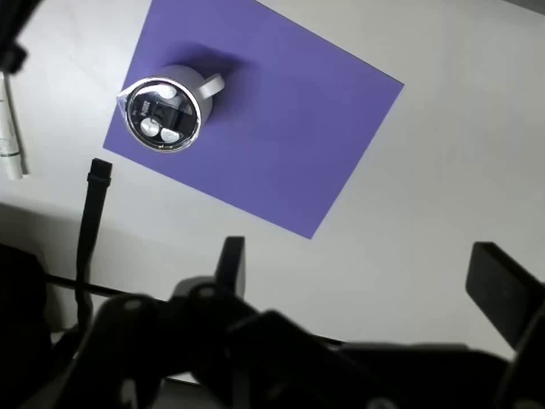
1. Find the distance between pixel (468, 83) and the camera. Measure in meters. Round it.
0.54 m
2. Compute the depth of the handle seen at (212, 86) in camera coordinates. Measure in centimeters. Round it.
46 cm
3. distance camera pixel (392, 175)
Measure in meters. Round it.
0.60 m
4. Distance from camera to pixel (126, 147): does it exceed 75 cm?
No
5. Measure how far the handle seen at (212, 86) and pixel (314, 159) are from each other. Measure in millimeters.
188 mm
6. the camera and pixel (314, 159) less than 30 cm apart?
No
